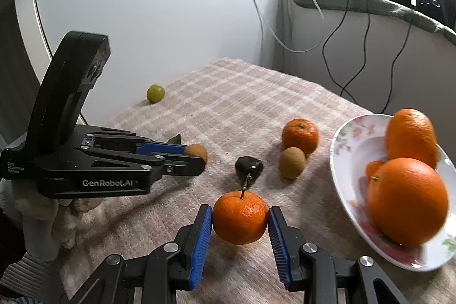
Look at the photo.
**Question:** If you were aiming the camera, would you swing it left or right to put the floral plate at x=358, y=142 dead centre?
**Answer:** Right

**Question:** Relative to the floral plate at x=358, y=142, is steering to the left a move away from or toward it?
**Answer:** Away from

